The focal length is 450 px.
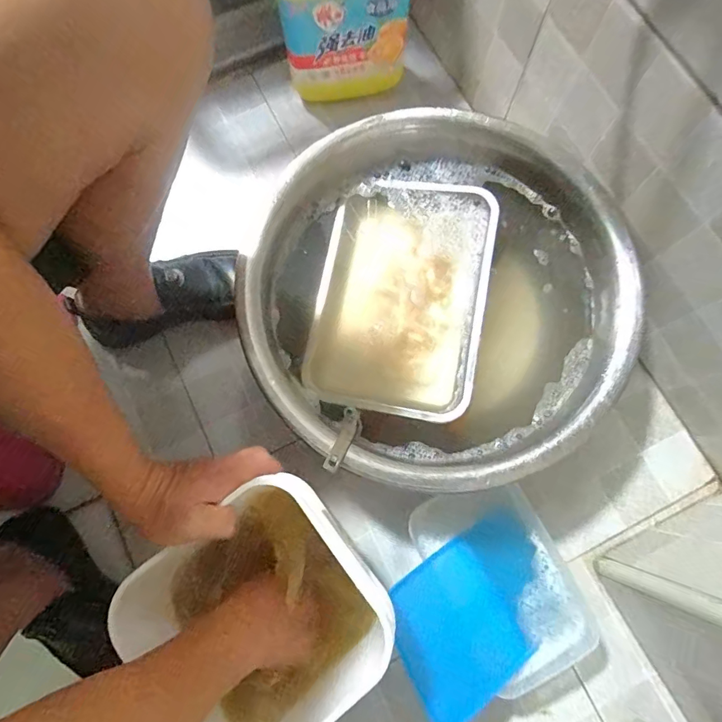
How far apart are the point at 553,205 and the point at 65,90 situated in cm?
53.4

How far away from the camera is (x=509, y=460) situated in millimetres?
478

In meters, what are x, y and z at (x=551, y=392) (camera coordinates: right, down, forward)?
(0.230, 0.038, 0.538)

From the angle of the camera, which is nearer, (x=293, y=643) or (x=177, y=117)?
(x=177, y=117)

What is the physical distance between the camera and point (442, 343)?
574 millimetres

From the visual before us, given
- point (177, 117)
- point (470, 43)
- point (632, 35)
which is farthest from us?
point (470, 43)

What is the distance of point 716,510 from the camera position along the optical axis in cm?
55.0

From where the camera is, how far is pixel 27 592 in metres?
0.49

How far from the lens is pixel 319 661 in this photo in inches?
17.66

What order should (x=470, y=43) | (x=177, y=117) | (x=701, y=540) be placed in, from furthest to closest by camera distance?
(x=470, y=43) > (x=701, y=540) > (x=177, y=117)

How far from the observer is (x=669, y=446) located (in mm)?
613

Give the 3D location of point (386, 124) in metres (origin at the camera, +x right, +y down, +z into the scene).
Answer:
(0.033, -0.307, 0.579)

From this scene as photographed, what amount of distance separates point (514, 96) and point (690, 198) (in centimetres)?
29.2

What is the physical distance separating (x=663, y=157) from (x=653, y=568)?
0.45 metres

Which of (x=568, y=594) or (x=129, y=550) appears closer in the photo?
(x=568, y=594)

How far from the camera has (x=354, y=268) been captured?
0.61m

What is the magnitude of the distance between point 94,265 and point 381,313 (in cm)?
33.6

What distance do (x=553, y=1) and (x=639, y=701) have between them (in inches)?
32.97

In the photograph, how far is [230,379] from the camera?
0.65 metres

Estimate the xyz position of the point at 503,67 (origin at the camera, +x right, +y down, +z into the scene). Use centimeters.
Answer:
(20.0, -41.4, 63.0)

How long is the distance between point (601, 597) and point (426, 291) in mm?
449

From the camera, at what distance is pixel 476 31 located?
2.137ft

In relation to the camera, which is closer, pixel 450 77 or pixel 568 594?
pixel 568 594
